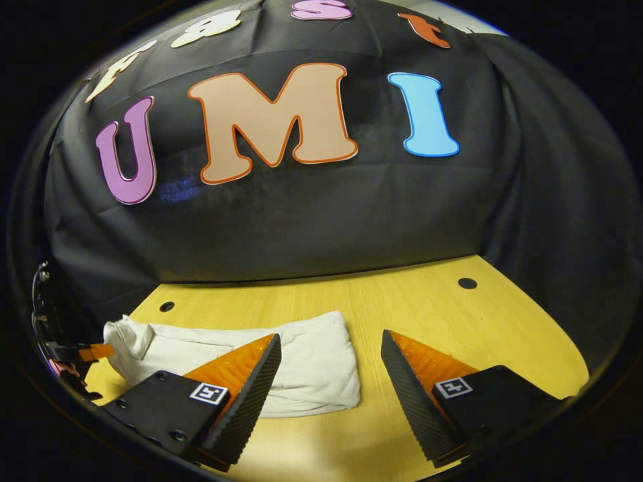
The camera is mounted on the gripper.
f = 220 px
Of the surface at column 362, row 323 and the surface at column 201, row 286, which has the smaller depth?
It looks like the surface at column 362, row 323 is nearer.
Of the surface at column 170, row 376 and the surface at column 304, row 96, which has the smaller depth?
It looks like the surface at column 170, row 376 is nearer.
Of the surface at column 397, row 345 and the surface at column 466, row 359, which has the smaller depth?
It looks like the surface at column 397, row 345 is nearer.
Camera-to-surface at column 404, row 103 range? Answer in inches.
It's about 15.8 inches away.
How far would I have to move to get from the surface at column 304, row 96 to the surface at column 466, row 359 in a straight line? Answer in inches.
Around 26.5 inches.
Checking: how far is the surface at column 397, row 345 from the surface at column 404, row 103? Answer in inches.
Just about 22.3 inches.
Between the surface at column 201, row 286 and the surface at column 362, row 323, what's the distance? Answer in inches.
Roughly 20.2 inches in a straight line.
